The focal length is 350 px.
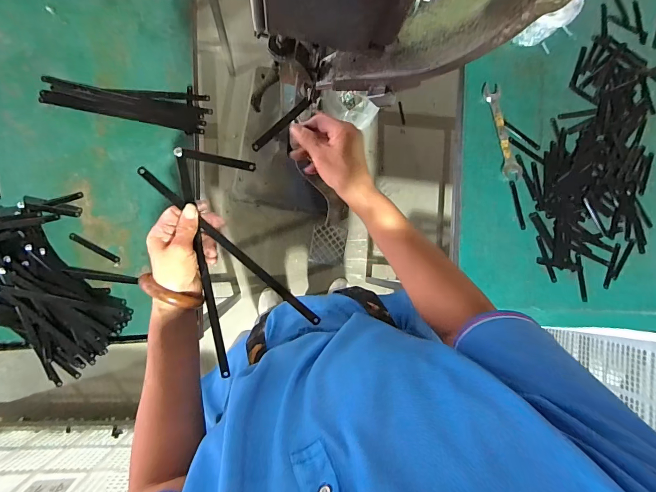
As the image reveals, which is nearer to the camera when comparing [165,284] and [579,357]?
[165,284]

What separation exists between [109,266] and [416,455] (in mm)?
671

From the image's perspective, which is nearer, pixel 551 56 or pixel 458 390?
pixel 458 390

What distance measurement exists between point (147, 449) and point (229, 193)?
1.17m

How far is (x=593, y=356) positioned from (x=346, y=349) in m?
1.43

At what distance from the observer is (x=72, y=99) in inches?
27.60

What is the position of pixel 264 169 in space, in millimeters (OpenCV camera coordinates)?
(-255, -308, 1419)

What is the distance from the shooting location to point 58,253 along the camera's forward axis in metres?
0.67

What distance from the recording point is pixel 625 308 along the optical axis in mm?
763

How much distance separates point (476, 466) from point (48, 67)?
0.94 meters

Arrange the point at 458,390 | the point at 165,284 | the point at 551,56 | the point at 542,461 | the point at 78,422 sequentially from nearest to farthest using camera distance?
the point at 542,461
the point at 458,390
the point at 165,284
the point at 551,56
the point at 78,422

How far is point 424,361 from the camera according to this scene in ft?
1.05

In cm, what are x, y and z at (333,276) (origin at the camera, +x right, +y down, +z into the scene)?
(2.4, 13.5, 154.0)

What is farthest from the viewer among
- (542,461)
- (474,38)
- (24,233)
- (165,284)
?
(24,233)

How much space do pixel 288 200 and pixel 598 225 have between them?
1047mm

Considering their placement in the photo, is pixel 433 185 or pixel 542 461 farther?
pixel 433 185

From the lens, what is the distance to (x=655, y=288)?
0.77 m

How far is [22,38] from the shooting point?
2.255 ft

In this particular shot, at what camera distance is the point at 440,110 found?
1.60m

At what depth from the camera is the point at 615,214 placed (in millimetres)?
770

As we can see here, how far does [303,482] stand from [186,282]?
0.848ft

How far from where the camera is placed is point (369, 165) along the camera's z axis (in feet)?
5.22

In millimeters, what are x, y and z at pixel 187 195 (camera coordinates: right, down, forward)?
(-183, -65, 458)
